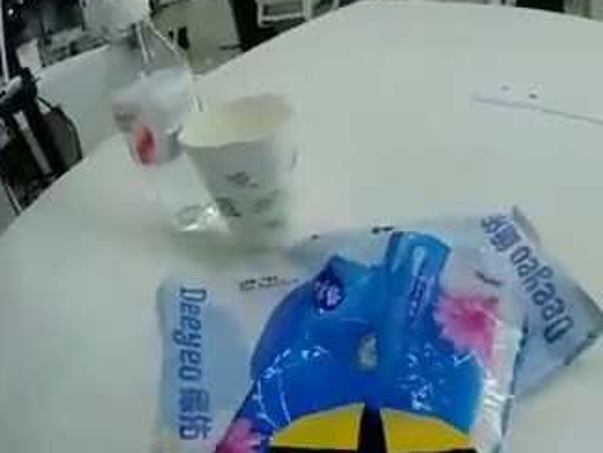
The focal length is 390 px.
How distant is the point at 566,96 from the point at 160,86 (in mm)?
404

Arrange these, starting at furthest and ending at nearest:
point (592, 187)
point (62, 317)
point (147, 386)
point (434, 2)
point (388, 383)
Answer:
point (434, 2) → point (62, 317) → point (592, 187) → point (147, 386) → point (388, 383)

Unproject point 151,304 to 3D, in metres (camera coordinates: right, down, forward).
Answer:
(-0.102, 0.051, 0.248)

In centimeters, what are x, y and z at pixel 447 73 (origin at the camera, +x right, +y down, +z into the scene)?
(17.4, -19.1, 43.6)

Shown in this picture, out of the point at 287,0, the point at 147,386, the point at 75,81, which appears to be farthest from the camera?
the point at 287,0

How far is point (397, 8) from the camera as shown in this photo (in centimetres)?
79.5

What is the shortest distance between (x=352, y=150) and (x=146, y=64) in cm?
18.7

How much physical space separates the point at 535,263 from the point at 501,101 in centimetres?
25.1

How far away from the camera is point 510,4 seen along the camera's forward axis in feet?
6.475

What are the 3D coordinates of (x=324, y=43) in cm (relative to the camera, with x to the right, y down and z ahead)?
(3.0, -31.4, 62.8)

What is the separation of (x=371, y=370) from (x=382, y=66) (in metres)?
0.449

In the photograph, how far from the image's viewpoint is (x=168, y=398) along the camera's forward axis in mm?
174

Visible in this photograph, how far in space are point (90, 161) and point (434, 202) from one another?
43.6 centimetres

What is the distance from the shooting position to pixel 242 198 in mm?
231

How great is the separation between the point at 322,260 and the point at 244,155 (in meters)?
0.073

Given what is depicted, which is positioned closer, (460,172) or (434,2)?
(460,172)

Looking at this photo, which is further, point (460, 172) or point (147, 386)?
point (460, 172)

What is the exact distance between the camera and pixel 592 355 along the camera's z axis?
0.147 m

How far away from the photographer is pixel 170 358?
0.623 feet

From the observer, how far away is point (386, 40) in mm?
591

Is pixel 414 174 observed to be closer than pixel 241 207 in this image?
No

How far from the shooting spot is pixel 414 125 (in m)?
0.348

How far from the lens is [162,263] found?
27.6cm
